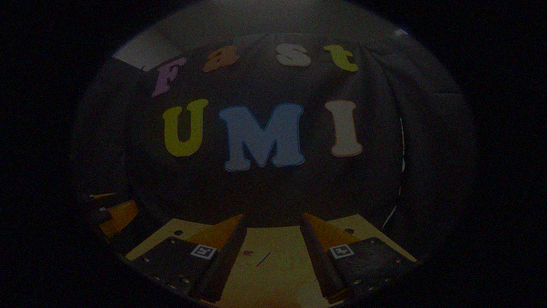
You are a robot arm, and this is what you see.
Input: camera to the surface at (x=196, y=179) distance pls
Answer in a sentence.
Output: The distance between the lens and the surface at (x=196, y=179) is 60.6 cm.
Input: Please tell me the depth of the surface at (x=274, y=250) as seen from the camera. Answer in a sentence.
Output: Seen from the camera, the surface at (x=274, y=250) lies at a depth of 42.0 cm.
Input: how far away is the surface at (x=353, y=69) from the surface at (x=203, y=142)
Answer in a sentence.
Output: The segment joining the surface at (x=203, y=142) and the surface at (x=353, y=69) has a length of 96.7 cm.
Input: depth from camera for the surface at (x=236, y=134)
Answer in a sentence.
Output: From the viewpoint of this photo, the surface at (x=236, y=134) is 58.6 cm away.
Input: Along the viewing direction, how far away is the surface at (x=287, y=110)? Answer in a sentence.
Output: The surface at (x=287, y=110) lies at roughly 57.8 cm from the camera.
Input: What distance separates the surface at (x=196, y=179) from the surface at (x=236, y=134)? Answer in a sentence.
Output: The surface at (x=196, y=179) and the surface at (x=236, y=134) sit about 33.4 cm from each other.
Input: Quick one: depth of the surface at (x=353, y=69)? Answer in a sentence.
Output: The camera is separated from the surface at (x=353, y=69) by 55.9 cm.
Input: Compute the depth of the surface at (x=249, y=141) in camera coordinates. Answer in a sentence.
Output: The camera is separated from the surface at (x=249, y=141) by 59.0 cm.
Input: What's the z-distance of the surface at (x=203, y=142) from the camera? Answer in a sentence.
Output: In camera coordinates, the surface at (x=203, y=142) has a depth of 59.1 cm.
